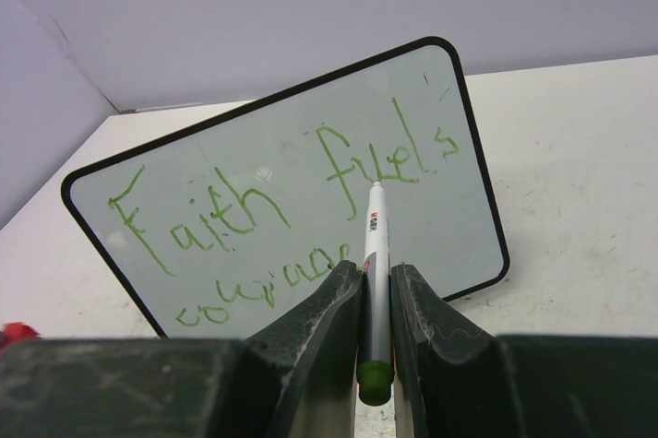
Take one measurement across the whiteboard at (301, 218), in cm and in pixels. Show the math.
True size: about 30.0 cm
Edge pixels: (123, 285), (481, 152)
Apparent size = sqrt((481 - 123)^2 + (285 - 152)^2) = 382 px
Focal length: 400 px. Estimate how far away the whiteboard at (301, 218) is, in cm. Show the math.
Depth = focal length * true size / apparent size = 400 * 30.0 / 382 = 31.4 cm
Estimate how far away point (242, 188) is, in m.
0.297
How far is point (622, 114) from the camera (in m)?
0.481
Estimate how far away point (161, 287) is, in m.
0.320
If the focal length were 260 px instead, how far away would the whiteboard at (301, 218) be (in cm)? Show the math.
Depth = focal length * true size / apparent size = 260 * 30.0 / 382 = 20.4 cm
